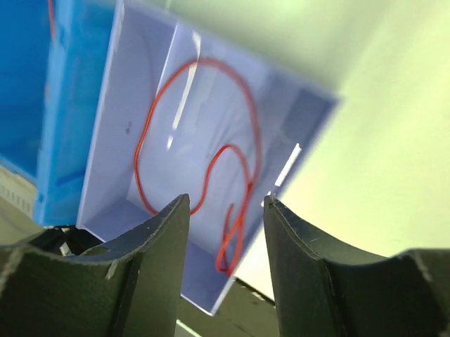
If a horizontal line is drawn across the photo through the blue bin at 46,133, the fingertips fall below it.
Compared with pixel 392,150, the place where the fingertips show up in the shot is lower.
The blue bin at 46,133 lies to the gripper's left.
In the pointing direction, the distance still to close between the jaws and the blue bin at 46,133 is 0.068 meters.
